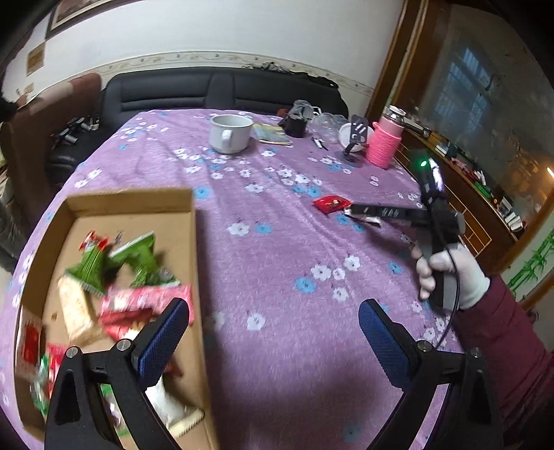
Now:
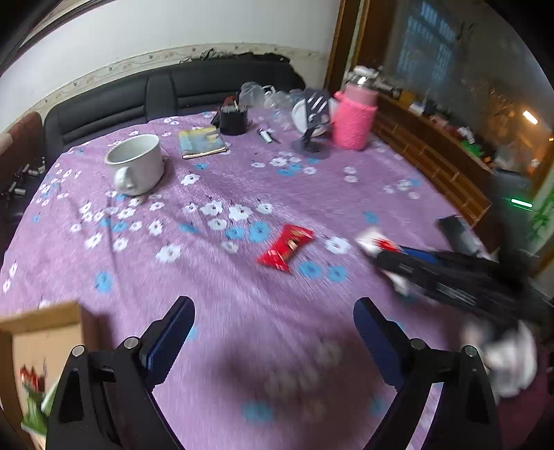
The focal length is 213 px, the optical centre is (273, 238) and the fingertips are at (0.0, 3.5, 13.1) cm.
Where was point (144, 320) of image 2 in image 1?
[233, 217]
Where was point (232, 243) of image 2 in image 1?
[296, 193]
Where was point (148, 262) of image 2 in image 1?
[239, 189]
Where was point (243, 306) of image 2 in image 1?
[301, 223]
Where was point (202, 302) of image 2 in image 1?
[276, 216]
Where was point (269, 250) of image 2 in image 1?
[321, 199]
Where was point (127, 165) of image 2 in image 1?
[231, 129]
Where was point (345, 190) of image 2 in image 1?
[370, 188]
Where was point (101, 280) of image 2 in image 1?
[198, 191]
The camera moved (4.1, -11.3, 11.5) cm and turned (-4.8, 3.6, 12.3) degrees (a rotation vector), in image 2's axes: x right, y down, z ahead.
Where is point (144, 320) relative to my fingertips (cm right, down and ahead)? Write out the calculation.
Match in image 1: (233, 217)
Lens distortion: too large to triangulate
Estimated depth ≈ 16.0 cm
Right of the camera ≈ -11.9 cm
Down from the camera ≈ 7.6 cm
Offset = (right, down, depth) - fingertips = (-11.9, 7.6, 16.0) - (0.0, 3.5, 13.1) = (-11.9, 4.1, 2.9) cm
Is that point where the fingertips would close? no
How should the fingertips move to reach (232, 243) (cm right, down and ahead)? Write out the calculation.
Match in image 1: (296, 193)
Lens distortion: small
Corrected for the turn = (296, 193) rotated by (4.8, -3.6, -12.3) degrees = (271, 172)
Shift in y = 172 - 243 = -71 px
Pixels from centre = 172 - 238 = -66 px
Depth = (focal length · move down - pixels from centre · move ahead) / shift = (213 · (-11.3) - (-66) · 11.5) / (-71) = (-2406.9 - (-759)) / (-71) = -1647.9 / (-71) = 23.2 cm
Right of the camera = (x - centre x) · depth / focal length = (232 - 273) · 23.2 / 213 = -4.5 cm
Down from the camera = (y - centre y) · depth / focal length = (243 - 238) · 23.2 / 213 = 0.5 cm
Offset = (right, down, depth) - fingertips = (-4.5, 0.5, 23.2) - (0.0, 3.5, 13.1) = (-4.5, -3.0, 10.1) cm
Is that point where the fingertips would close? no
